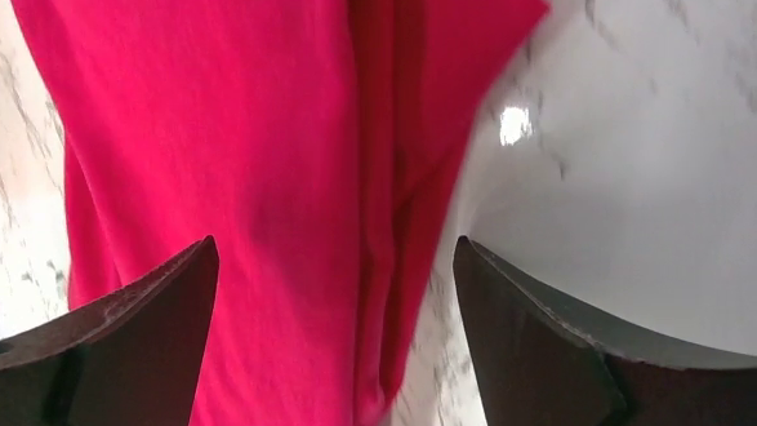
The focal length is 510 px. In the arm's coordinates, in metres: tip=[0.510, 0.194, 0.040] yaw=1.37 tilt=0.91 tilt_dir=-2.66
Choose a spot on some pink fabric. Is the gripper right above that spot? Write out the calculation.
Pink fabric: pixel (268, 79)
Going straight down, the gripper lands at: (335, 253)
Error right in the image ≈ -0.016 m
Error up in the image ≈ 0.051 m
Image right, in the arm's axes = (cos(yaw), sin(yaw)) = (cos(1.37), sin(1.37)) = (0.199, 0.980)
Image up, in the arm's axes = (-sin(yaw), cos(yaw)) = (-0.980, 0.199)
Move = error right × image right + error up × image up = -0.016 × (0.199, 0.980) + 0.051 × (-0.980, 0.199) = (-0.053, -0.006) m
Target = tip + move = (0.510, 0.194) + (-0.053, -0.006) = (0.457, 0.188) m
Length of the move = √((-0.053)² + (-0.006)²) = 0.053 m
Lined up (within 0.02 m)? 0.053 ≥ 0.02, so no
